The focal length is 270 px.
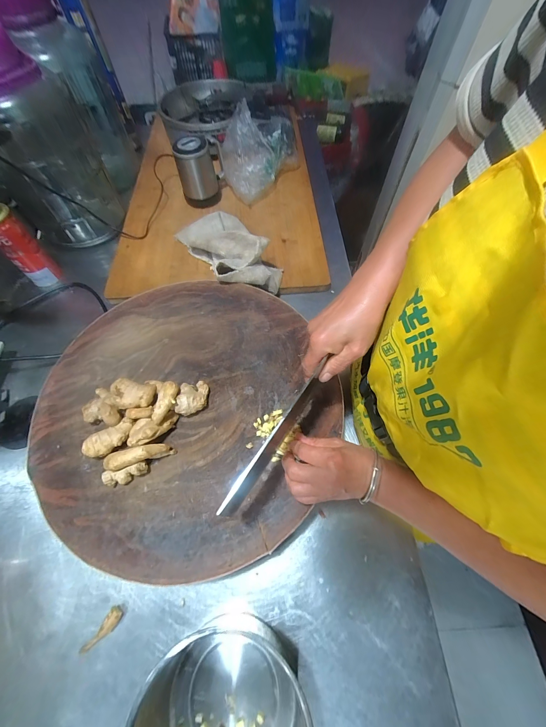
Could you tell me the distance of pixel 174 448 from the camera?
0.392 meters

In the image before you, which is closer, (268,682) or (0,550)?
(268,682)

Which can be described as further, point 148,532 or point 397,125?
point 397,125

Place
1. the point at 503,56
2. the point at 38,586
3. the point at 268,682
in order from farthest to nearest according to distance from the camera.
the point at 38,586 > the point at 268,682 > the point at 503,56

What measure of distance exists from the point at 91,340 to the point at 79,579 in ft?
1.185

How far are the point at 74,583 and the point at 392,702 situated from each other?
437 millimetres

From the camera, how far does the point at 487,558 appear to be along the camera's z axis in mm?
252

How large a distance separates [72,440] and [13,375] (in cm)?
26.1

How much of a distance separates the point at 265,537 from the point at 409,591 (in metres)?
0.218

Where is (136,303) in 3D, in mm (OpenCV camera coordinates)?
(-255, -112, 507)

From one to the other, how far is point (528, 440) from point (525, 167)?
15.8 centimetres

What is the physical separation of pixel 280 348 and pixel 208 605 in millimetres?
382

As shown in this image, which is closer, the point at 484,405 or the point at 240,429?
the point at 484,405

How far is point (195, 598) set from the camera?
1.233 ft

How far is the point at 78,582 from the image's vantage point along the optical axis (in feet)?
1.263

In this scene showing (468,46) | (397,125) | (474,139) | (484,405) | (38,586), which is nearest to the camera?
(484,405)

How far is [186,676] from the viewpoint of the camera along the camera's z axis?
0.339 m

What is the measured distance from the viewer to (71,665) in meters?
0.349

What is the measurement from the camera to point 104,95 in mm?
680

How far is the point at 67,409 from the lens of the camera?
41.7 cm

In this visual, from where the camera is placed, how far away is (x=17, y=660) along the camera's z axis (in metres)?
0.352

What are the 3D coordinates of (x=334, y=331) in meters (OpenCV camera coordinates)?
(0.067, -0.034, 0.295)

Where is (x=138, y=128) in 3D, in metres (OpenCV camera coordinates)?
(-0.434, -0.757, 0.876)
